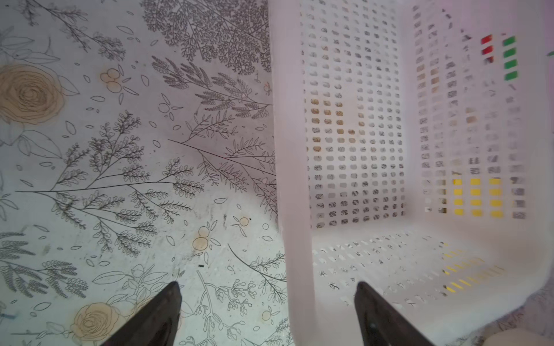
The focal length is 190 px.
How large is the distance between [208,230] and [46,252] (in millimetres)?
109

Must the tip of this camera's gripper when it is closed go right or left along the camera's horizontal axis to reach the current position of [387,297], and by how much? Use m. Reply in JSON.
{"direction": "right", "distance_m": 0.087}

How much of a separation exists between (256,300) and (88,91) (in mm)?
215

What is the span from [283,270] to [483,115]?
24.4 cm

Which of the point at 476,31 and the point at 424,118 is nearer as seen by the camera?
the point at 476,31

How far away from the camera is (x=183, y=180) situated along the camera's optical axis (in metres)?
0.167

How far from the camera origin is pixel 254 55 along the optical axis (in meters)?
0.189

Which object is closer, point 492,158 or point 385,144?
point 492,158

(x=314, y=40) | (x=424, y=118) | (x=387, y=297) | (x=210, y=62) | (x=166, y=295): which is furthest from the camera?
(x=424, y=118)

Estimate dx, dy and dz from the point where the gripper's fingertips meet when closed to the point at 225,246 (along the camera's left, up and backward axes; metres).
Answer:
(0.039, -0.005, -0.084)

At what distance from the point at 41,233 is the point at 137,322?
0.432 ft

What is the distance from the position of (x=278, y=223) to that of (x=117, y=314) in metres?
0.146

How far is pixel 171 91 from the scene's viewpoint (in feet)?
0.539

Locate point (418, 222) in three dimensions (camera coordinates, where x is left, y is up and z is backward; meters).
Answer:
(-0.191, -0.049, -0.247)

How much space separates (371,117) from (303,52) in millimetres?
110

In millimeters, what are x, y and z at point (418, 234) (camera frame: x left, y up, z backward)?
(-175, -58, -225)

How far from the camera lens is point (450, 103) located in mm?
214

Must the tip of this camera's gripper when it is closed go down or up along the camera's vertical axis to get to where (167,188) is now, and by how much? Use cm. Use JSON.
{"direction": "up", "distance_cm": 4.5}

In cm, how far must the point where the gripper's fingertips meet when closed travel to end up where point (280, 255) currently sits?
10.3

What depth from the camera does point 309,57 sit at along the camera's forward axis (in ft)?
0.682

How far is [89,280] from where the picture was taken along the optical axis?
144mm

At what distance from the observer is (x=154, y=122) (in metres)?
0.160

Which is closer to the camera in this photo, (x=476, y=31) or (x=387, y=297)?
(x=387, y=297)

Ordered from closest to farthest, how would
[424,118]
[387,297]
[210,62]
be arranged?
[387,297]
[210,62]
[424,118]

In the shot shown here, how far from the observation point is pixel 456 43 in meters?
0.206

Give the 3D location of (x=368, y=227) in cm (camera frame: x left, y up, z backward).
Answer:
(-12.0, -5.2, -23.2)

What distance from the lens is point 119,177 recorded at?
0.497 ft
